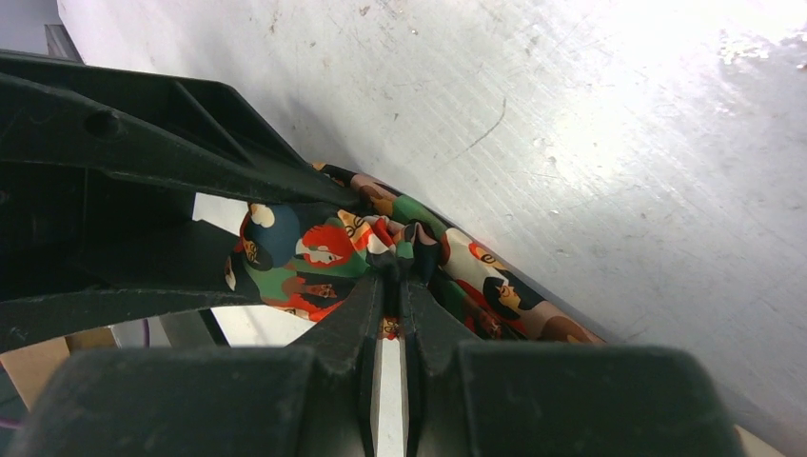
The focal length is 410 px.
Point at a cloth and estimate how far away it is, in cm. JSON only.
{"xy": [309, 247], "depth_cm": 13.9}
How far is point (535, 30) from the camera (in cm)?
10.5
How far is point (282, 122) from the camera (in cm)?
19.9
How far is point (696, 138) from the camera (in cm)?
8.7
